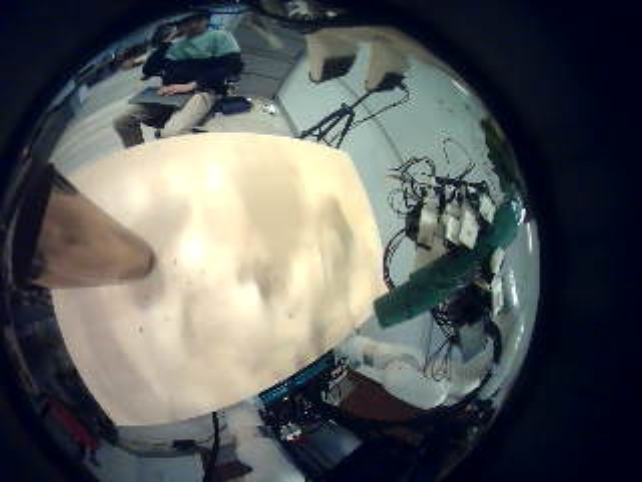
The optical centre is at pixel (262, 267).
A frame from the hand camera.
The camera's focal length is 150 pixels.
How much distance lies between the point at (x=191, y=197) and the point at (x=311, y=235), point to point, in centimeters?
Approximately 34.7 centimeters.

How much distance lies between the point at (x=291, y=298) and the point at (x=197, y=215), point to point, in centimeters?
Approximately 31.6 centimeters.

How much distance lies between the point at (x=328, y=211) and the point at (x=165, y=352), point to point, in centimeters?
Approximately 61.9 centimeters.

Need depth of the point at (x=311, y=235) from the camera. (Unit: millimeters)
Its depth is about 440 millimeters.

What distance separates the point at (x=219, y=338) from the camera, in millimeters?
320 millimeters or so.

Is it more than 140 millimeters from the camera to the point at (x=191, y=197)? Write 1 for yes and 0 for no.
1

